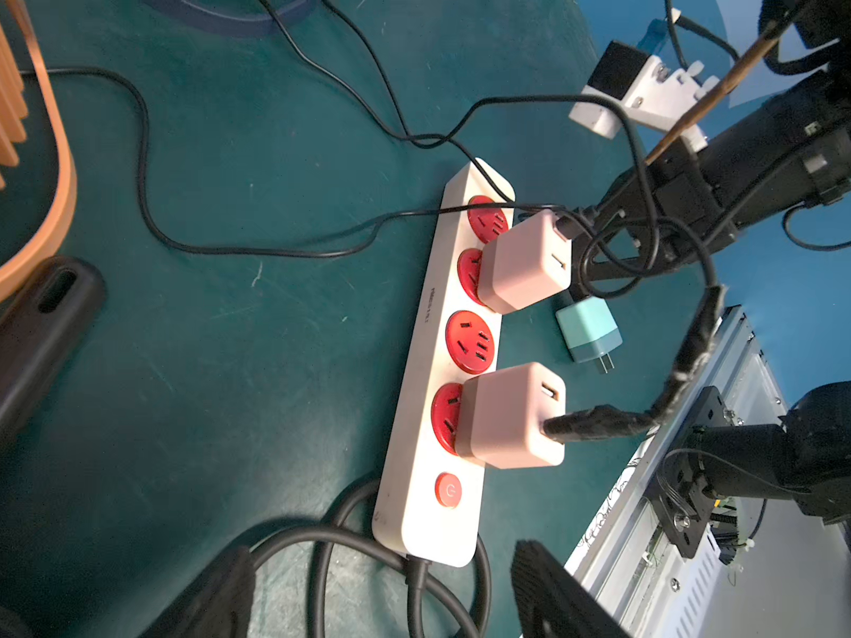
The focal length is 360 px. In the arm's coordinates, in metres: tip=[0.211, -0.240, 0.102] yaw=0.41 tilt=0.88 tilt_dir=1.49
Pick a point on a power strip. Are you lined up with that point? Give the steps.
Power strip: at (431, 484)
Where the gripper would land, going straight down: (291, 500)
Gap right in the picture: about 0.059 m
Gap up in the picture: about 0.007 m
Picture right, in the arm's axes = (cos(yaw), sin(yaw)) = (cos(0.41), sin(0.41)) = (0.917, 0.399)
Picture up, in the arm's axes = (-sin(yaw), cos(yaw)) = (-0.399, 0.917)
Move = gap right * picture right + gap up * picture up = 0.059 * (0.917, 0.399) + 0.007 * (-0.399, 0.917) = (0.051, 0.030) m
Goal = tip + move = (0.211, -0.240) + (0.051, 0.030) = (0.262, -0.210) m
Distance to move = sqrt(0.051^2 + 0.030^2) = 0.059 m
Lined up (within 0.02 m)? 0.059 >= 0.02, so no
